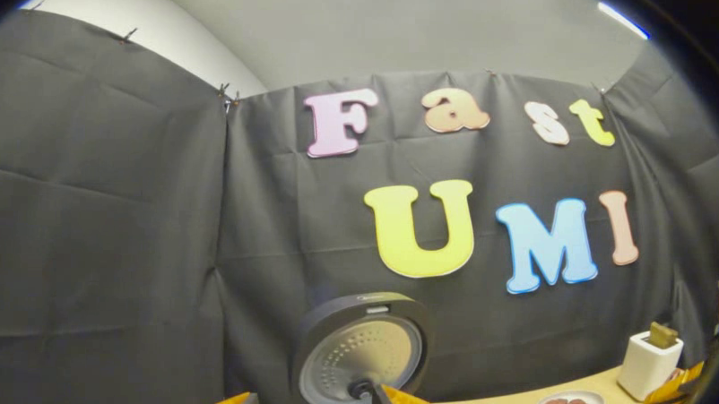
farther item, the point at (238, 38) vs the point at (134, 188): point at (238, 38)
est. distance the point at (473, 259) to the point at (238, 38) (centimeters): 277.2
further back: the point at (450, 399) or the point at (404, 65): point at (404, 65)
